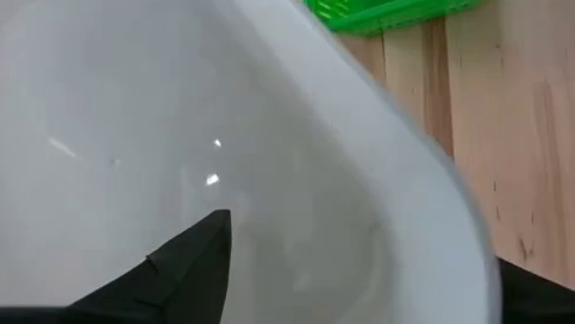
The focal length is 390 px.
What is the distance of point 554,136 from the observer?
236 mm

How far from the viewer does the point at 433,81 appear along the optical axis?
0.901 ft

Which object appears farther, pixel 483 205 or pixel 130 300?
pixel 483 205

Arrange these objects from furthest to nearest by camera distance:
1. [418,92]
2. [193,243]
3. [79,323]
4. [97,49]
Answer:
[418,92]
[97,49]
[193,243]
[79,323]

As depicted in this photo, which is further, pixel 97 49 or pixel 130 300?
pixel 97 49

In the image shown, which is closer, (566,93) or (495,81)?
(566,93)

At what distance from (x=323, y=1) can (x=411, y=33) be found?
7.0cm

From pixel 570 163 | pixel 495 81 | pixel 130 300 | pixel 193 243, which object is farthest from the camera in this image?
pixel 495 81

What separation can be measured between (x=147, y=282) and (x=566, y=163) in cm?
25.5

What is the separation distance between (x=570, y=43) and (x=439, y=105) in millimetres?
81

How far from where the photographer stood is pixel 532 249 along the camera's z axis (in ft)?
0.787

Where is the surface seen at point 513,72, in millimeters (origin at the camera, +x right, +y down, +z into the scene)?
(145, -58, 249)

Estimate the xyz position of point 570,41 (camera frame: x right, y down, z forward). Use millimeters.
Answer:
(170, -72, 233)

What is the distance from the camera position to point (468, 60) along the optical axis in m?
0.263

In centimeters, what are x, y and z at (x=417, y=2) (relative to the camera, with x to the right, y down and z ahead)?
(7.6, -9.3, 22.6)

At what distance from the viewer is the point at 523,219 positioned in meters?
0.243

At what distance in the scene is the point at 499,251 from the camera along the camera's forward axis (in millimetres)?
249

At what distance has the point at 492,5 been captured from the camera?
256 millimetres

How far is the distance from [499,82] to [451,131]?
0.138ft

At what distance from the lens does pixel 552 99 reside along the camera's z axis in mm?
237

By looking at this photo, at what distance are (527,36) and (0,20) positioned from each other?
293mm

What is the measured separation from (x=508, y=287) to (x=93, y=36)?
17.5cm

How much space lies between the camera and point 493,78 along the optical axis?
0.255 metres
